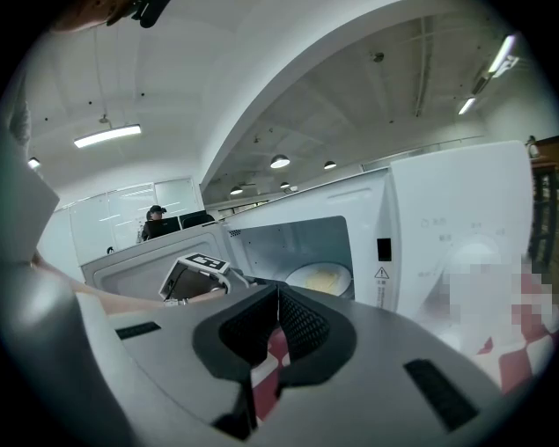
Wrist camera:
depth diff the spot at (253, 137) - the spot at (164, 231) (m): 2.1
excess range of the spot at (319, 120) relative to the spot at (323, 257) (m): 2.6
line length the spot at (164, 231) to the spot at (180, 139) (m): 2.8
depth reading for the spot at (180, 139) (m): 2.5
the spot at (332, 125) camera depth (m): 3.3
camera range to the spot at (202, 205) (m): 3.1
